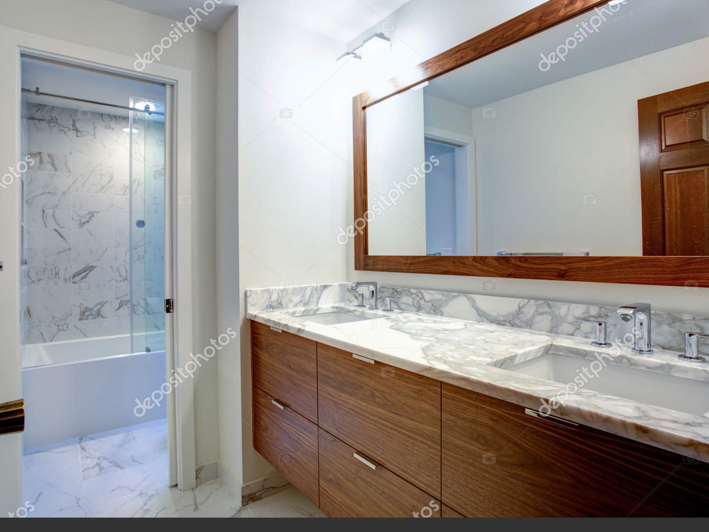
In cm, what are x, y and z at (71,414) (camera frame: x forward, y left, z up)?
(248, 178, -93)

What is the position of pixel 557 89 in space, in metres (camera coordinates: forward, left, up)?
(1.38, -0.68, 0.59)

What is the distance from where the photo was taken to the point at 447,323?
163 cm

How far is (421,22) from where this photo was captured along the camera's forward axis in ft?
6.19

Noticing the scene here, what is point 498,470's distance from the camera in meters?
0.88

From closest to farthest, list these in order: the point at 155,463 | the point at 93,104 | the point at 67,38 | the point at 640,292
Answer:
the point at 640,292 → the point at 67,38 → the point at 155,463 → the point at 93,104

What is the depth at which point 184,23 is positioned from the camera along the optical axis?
6.76 ft

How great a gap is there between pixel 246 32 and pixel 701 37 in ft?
5.72

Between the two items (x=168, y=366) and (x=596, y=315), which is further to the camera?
(x=168, y=366)

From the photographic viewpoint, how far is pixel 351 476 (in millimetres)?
1316

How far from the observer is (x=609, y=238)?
1245 millimetres

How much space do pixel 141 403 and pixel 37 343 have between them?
1.16 meters

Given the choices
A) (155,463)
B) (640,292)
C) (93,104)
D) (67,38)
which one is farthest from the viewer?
(93,104)

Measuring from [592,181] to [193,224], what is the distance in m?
1.78

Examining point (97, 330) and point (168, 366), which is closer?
point (168, 366)

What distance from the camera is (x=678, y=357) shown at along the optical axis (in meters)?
1.05

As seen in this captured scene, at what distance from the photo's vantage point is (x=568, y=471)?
2.51ft

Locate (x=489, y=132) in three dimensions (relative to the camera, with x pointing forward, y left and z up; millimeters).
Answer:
(1593, -525, 518)

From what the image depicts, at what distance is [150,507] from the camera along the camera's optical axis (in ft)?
6.14

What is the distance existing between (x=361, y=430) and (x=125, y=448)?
1.91 meters

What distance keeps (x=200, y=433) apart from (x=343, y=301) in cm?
104

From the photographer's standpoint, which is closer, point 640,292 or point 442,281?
point 640,292

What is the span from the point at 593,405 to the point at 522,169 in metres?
0.97
